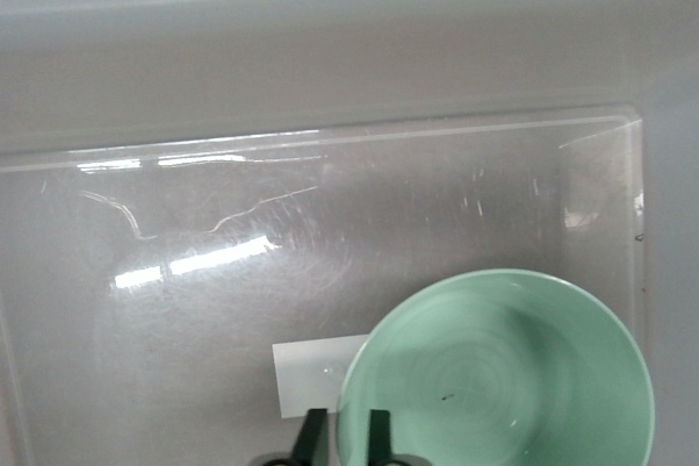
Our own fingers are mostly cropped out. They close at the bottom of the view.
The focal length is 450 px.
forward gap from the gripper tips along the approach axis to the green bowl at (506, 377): 5 cm.
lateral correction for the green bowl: Right.
